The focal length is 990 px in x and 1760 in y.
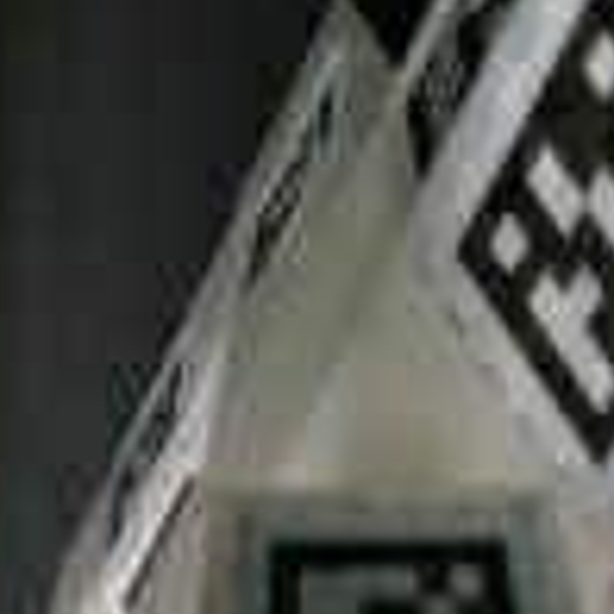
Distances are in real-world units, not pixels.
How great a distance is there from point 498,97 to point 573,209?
0.033ft

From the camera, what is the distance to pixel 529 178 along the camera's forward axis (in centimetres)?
9.8

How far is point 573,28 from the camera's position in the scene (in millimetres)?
95

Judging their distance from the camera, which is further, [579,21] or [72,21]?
[72,21]

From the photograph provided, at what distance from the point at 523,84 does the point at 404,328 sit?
18mm

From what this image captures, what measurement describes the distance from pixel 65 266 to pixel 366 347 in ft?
0.368

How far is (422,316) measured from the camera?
102mm

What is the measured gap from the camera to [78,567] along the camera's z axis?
0.191 meters

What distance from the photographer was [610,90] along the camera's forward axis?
96 mm

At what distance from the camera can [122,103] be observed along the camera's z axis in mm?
194

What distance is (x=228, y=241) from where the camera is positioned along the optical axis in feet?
0.615

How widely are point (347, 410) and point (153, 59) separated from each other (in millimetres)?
100

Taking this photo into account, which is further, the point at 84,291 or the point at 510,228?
the point at 84,291

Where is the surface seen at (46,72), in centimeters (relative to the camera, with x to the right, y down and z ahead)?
(-5.0, -2.6, 19.3)

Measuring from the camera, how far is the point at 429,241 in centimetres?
10.0

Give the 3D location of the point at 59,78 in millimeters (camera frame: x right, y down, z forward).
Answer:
(-48, -25, 194)

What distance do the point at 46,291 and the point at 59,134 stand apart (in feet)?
0.062

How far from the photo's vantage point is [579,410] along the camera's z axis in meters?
0.103

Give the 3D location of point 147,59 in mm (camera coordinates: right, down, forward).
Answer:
(-31, -27, 193)

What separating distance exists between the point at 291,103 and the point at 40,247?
0.178 feet
